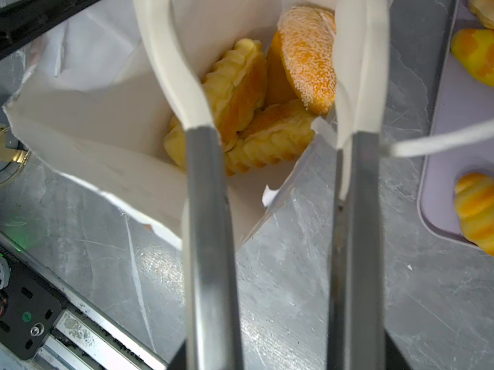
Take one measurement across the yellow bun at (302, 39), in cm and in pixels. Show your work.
Physical size ≈ 8.6 cm
Edge pixels: (302, 5), (302, 101)
Apparent size = 101 - 5 = 96 px
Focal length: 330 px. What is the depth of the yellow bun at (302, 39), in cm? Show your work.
Depth = focal length × physical size / apparent size = 330 × 8.6 / 96 = 29.6 cm
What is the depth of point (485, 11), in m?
0.374
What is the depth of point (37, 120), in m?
0.151
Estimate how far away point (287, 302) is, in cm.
37.6
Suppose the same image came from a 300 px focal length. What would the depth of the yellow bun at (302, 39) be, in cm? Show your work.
Depth = focal length × physical size / apparent size = 300 × 8.6 / 96 = 26.9 cm
